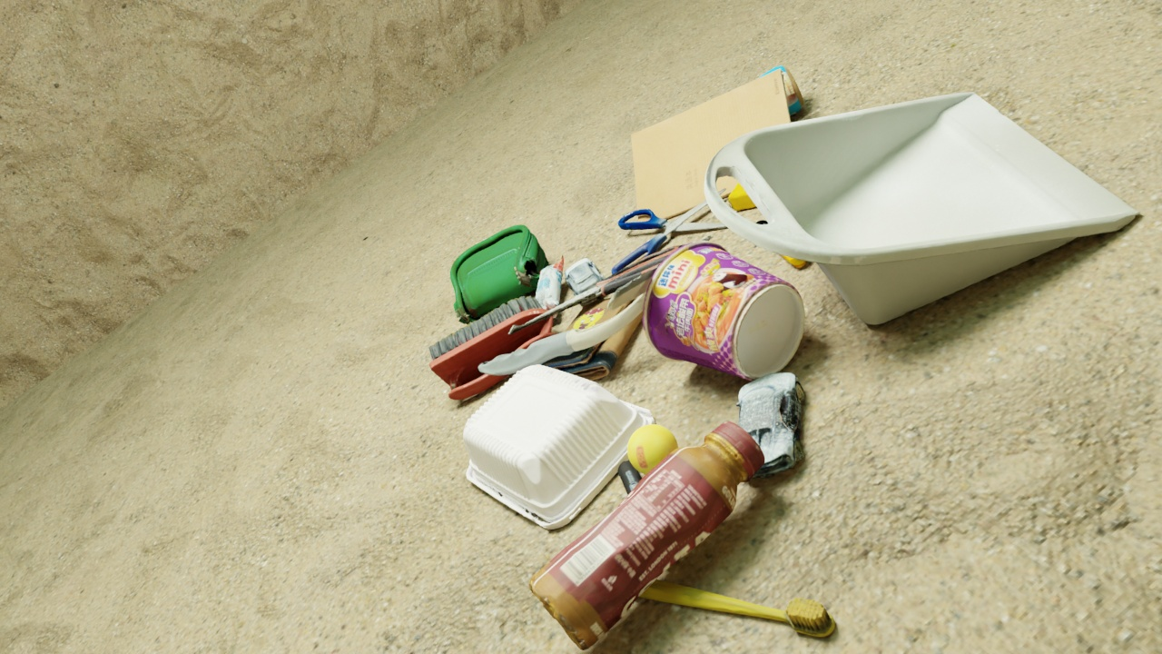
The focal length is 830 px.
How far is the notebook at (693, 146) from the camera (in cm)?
103.5
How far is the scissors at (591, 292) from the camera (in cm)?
89.0
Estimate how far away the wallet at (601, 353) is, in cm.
86.3
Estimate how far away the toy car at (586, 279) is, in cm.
98.9
